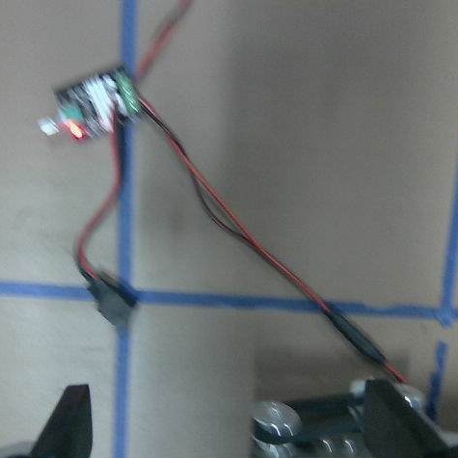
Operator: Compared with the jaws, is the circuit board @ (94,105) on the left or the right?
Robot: I'm going with left.
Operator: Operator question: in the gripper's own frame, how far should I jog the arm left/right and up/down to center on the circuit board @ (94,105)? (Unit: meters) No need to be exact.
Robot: Go 0.08 meters left and 0.13 meters up.
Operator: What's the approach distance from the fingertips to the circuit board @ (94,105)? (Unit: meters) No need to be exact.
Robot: 0.15 meters more.
